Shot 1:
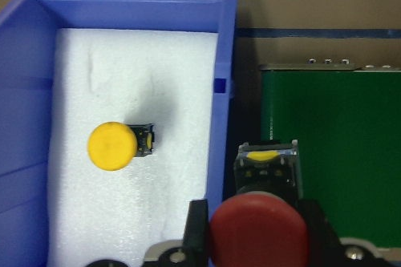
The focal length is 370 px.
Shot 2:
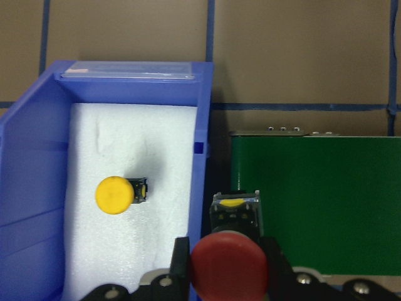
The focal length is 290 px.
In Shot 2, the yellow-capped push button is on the left.
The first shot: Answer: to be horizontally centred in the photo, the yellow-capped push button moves right.
